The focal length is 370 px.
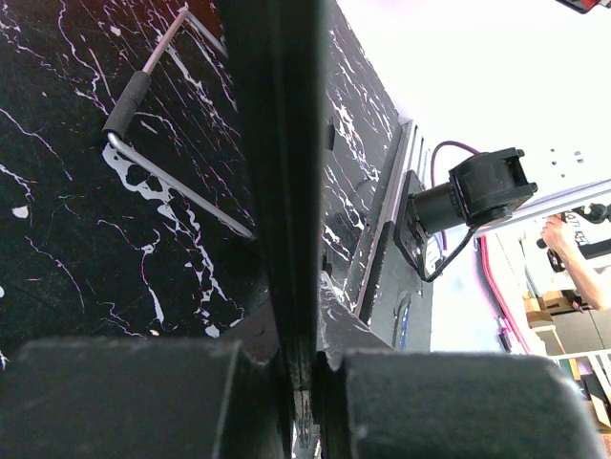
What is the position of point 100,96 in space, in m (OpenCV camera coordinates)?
(-0.114, -0.076, 0.204)

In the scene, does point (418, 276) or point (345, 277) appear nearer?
point (345, 277)

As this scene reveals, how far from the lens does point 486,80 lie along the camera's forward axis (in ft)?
2.273

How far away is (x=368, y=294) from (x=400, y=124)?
43.3 cm

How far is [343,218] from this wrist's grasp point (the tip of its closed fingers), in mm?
244

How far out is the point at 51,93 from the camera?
18.3 centimetres

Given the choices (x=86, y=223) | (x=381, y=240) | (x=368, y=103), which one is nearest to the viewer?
(x=86, y=223)

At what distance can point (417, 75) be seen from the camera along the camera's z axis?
71.5 cm

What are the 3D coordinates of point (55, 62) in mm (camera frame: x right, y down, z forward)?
(-129, -88, 190)

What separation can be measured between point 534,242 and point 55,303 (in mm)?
1535

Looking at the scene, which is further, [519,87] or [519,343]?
[519,343]

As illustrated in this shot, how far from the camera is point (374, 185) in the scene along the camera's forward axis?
0.491 metres

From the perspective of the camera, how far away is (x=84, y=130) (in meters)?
0.190

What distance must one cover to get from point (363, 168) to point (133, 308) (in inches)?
13.89

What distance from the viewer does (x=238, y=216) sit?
0.262 m

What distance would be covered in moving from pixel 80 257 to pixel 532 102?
0.795 metres

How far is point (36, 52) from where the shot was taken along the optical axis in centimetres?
18.4

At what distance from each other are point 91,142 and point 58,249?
0.061 meters

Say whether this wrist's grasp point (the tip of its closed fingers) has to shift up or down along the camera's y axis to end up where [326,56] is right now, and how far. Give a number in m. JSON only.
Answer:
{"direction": "up", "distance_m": 0.037}

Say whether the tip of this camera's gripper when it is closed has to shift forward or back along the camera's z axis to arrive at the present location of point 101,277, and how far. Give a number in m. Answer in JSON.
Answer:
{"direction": "forward", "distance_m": 0.024}

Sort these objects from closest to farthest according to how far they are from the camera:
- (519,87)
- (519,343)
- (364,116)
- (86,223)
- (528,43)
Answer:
(86,223), (364,116), (528,43), (519,87), (519,343)

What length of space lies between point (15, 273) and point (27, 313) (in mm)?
16

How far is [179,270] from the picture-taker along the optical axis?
20.9 cm

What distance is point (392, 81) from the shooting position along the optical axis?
710 millimetres

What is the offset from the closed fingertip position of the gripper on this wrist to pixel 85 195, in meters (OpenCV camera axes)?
(-0.106, -0.038, 0.031)

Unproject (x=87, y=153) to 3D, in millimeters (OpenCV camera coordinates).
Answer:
(-111, -40, 187)
